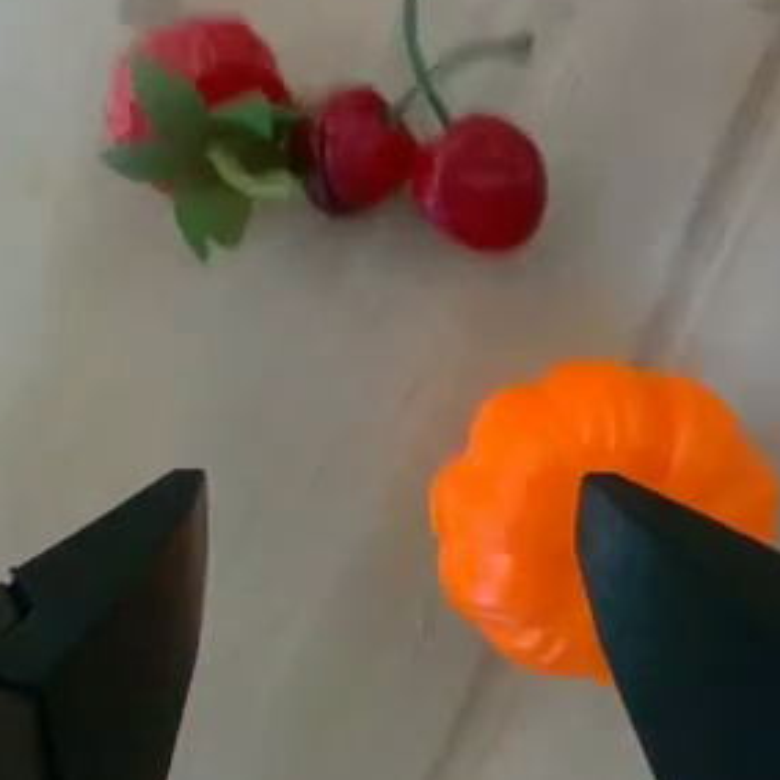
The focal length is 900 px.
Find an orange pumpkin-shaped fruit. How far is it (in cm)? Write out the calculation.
Location: (610, 417)
Endpoints: (466, 615), (713, 395)
Apparent span = √((713 − 466)² + (615 − 395)²) = 331 px
Physical span ≈ 5.0 cm
Distance = focal length × physical span / apparent span = 900 × 5.0 / 331 = 13.6 cm
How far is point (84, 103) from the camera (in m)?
0.178
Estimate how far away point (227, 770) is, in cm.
17.7
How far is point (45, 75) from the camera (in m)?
0.180
